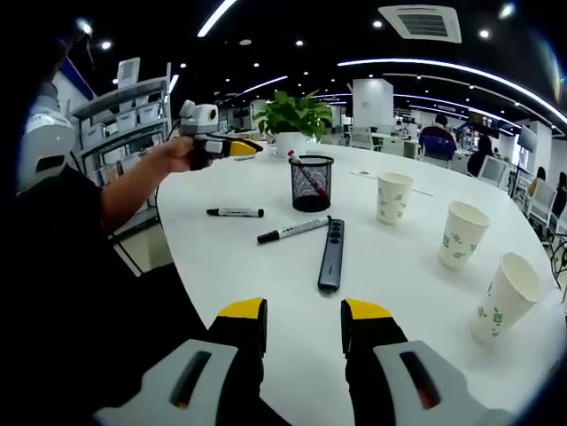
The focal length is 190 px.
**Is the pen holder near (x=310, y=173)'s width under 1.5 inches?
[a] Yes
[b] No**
b

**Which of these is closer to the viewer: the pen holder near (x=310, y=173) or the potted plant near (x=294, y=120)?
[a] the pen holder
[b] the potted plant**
a

